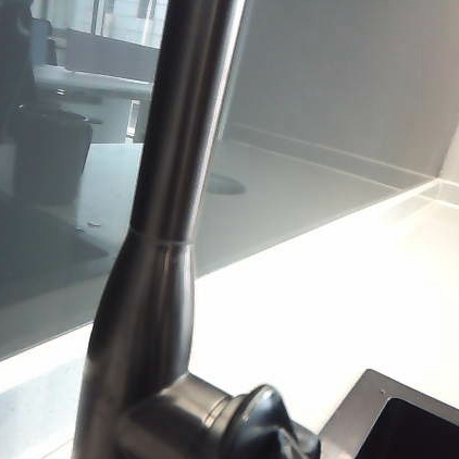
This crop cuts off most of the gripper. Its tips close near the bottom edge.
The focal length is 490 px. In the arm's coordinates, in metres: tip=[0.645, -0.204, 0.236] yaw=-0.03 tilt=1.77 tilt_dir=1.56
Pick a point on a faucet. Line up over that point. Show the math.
Faucet: at (156, 425)
Where the gripper would land: below the picture
Error right in the picture ≈ 0.009 m
Error up in the picture ≈ 0.070 m
Picture right, in the arm's axes = (cos(yaw), sin(yaw)) = (cos(-0.03), sin(-0.03)) = (1.000, -0.030)
Picture up, in the arm's axes = (-sin(yaw), cos(yaw)) = (0.030, 1.000)
Move = error right · picture right + error up · picture up = 0.009 · (1.000, -0.030) + 0.070 · (0.030, 1.000) = (0.011, 0.070) m
Target = tip + move = (0.645, -0.204) + (0.011, 0.070) = (0.656, -0.134) m
Distance to move = √(0.011² + 0.070²) = 0.071 m
Lined up before the move (within 0.02 m)? 0.071 ≥ 0.02, so no
